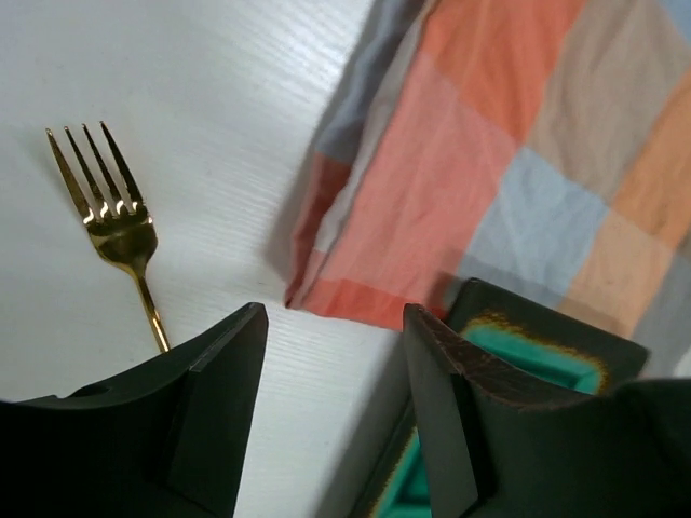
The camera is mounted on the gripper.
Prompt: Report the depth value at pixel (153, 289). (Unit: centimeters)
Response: 18.1 centimeters

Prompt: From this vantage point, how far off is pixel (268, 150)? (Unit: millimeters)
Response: 181 millimeters

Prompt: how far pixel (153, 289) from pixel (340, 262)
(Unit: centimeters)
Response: 8.3 centimeters

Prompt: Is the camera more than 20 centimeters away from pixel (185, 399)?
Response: no

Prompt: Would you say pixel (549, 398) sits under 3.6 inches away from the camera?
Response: yes

